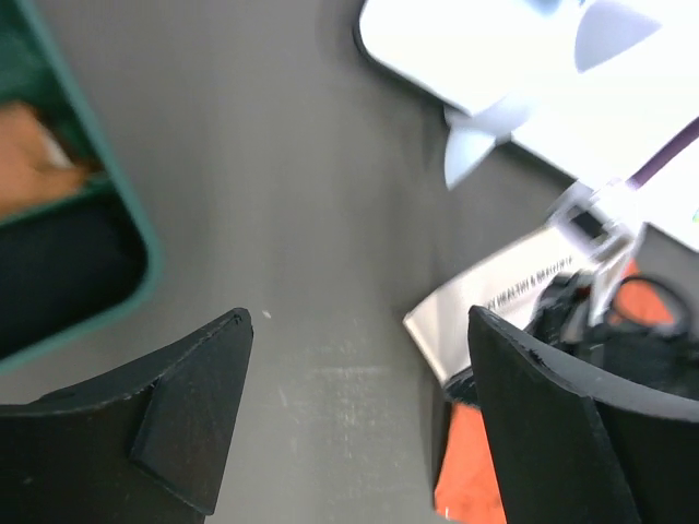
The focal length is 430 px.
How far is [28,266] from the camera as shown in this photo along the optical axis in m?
0.200

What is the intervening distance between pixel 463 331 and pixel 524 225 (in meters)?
0.122

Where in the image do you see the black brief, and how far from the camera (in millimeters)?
(55, 273), 204 millimeters

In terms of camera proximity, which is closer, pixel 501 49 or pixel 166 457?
pixel 166 457

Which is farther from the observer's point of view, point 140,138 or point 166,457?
point 140,138

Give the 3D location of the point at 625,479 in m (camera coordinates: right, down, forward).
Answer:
(0.039, 0.031, 0.061)

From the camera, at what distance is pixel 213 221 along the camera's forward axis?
0.976 feet

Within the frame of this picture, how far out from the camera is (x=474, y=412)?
0.361 meters

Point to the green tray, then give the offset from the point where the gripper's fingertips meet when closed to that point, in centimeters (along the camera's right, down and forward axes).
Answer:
(137, 234), offset (-11.2, -3.4, 6.6)

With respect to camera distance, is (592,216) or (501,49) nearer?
(592,216)

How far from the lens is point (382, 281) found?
0.344m

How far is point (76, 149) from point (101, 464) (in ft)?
0.803

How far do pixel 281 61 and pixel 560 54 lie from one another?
234 millimetres

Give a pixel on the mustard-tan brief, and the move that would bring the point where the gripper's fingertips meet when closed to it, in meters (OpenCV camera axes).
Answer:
(27, 164), offset (-0.155, -0.066, 0.049)

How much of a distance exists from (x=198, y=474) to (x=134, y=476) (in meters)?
0.031

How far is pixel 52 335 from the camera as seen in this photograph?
0.687ft

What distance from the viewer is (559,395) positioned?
7.9 cm

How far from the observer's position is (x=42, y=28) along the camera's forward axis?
19.4cm

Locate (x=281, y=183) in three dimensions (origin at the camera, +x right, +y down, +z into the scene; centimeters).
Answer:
(-5.5, -5.9, 31.7)

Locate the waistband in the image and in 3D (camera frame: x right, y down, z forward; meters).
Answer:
(492, 295), at (0.123, 0.029, 0.383)

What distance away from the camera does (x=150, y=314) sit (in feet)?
0.914
